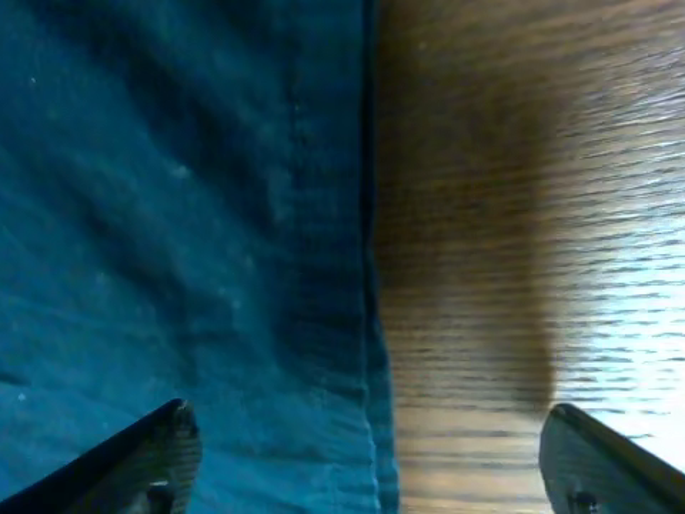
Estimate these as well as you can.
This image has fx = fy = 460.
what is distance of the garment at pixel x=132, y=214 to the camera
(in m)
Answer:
0.10
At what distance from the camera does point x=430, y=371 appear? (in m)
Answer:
0.11
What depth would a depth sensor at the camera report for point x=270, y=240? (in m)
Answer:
0.09
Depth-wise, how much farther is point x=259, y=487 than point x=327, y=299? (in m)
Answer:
0.03
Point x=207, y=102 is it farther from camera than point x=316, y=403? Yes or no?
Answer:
no
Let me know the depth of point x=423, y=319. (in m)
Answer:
0.10
